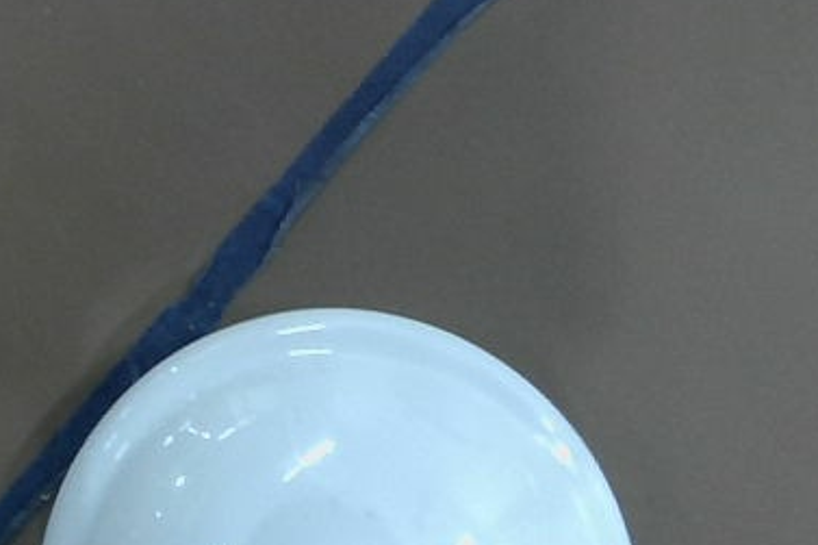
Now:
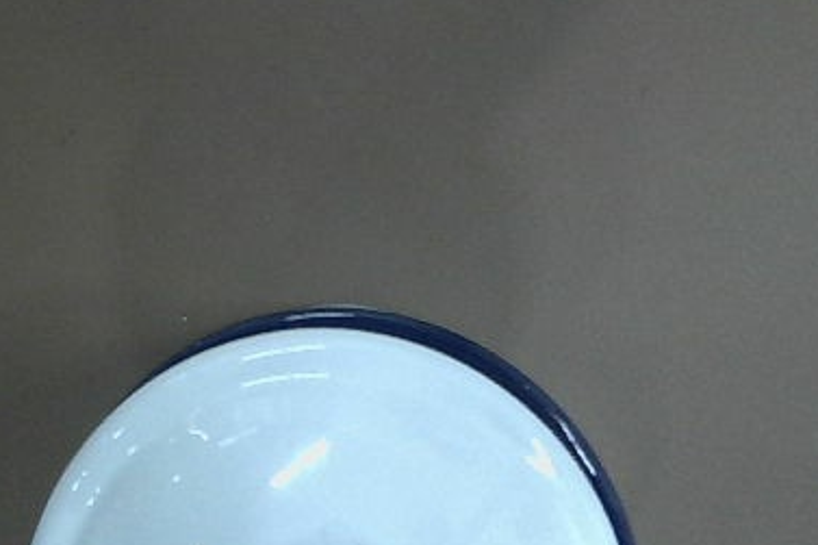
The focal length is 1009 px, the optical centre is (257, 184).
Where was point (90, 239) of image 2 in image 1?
out of view
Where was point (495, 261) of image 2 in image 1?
out of view
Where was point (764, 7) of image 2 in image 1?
out of view
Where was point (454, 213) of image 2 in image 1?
out of view
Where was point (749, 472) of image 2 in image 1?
out of view
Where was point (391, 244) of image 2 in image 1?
out of view
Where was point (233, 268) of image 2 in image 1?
out of view
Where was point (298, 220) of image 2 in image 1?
out of view
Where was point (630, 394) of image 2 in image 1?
out of view
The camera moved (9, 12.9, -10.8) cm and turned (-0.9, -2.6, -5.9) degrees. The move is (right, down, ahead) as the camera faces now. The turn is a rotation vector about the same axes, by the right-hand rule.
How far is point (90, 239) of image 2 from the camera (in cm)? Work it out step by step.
In image 1: out of view, so can't triangulate
Depth ≈ 28.9 cm
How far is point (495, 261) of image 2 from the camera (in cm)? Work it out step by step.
In image 1: out of view, so can't triangulate
Depth ≈ 28.0 cm
